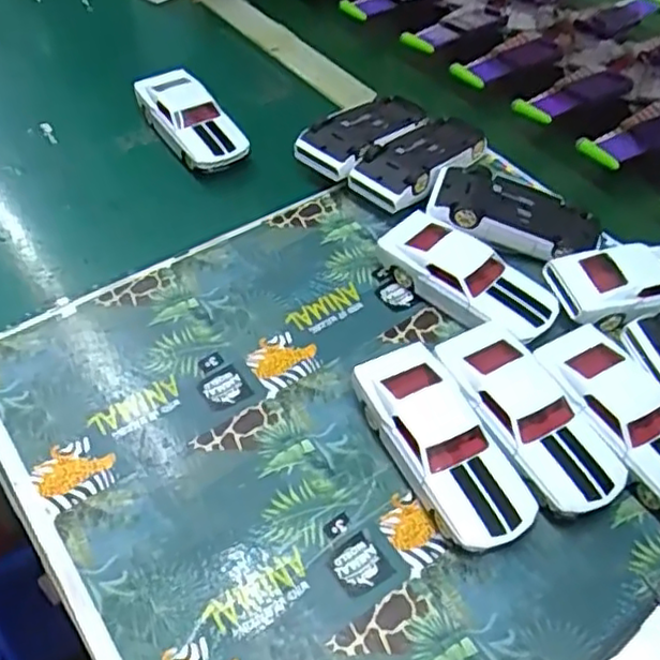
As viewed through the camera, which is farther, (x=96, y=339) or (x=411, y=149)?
(x=411, y=149)

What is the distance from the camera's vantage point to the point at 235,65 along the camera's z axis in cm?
73.8

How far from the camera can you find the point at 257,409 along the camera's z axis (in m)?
0.436

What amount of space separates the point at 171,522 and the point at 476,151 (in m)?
0.368

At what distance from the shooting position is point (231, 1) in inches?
30.65

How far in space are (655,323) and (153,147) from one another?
0.422m

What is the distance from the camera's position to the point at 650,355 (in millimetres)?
421

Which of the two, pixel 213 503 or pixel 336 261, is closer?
pixel 213 503

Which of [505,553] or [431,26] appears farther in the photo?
[431,26]

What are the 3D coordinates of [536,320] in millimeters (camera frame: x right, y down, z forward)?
(137, -6, 461)

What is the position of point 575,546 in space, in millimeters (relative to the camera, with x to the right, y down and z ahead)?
(136, 120, 384)

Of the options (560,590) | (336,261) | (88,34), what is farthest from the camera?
(88,34)

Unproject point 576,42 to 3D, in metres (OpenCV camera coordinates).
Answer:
(0.244, -0.284, 0.689)

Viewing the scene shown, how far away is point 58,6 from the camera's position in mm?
806

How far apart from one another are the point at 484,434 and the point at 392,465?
0.189 feet

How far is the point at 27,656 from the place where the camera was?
96.9 centimetres

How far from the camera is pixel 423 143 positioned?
56.2 cm

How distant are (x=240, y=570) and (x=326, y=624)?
5.3 centimetres

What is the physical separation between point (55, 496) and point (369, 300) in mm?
241

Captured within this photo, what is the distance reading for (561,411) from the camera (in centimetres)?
40.6

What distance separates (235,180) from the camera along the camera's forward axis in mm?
598

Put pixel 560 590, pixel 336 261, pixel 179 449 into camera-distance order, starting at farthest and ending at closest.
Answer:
pixel 336 261 > pixel 179 449 > pixel 560 590

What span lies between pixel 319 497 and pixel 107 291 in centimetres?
21.8
